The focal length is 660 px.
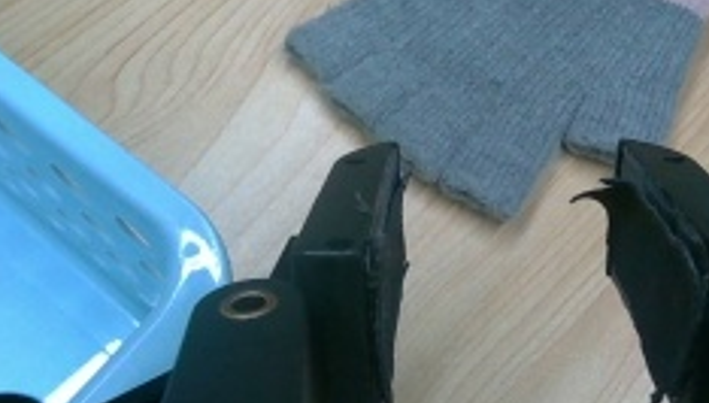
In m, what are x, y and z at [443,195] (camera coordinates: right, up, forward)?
(0.027, 0.002, 0.192)

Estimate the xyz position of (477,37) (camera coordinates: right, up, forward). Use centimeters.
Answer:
(4.1, 5.4, 21.4)

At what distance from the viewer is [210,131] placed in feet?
0.669

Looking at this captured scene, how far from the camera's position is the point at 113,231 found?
0.391 ft

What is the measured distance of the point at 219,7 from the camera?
0.228 metres

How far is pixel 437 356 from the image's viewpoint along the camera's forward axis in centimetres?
17.0

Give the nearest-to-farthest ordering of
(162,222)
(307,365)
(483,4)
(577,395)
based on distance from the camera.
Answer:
(307,365) < (162,222) < (577,395) < (483,4)

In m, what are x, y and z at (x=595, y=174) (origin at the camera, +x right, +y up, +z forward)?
(0.075, 0.009, 0.196)

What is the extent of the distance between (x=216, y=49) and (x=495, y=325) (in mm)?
123

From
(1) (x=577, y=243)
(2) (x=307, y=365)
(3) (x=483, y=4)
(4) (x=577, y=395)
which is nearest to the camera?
(2) (x=307, y=365)

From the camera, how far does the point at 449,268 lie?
0.181 m

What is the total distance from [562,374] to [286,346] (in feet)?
0.385

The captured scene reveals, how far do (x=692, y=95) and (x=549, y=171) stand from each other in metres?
0.064

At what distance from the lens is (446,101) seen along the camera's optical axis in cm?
20.0

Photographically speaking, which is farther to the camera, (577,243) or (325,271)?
(577,243)

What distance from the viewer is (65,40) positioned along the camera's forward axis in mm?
221

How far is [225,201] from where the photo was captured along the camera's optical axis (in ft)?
0.632

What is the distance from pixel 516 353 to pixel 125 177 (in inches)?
4.39

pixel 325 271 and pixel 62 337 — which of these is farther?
pixel 62 337

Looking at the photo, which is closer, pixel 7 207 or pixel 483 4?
pixel 7 207

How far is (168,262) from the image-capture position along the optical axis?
94 mm

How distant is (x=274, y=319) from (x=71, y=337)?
0.379 feet

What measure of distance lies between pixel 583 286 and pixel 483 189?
0.039m
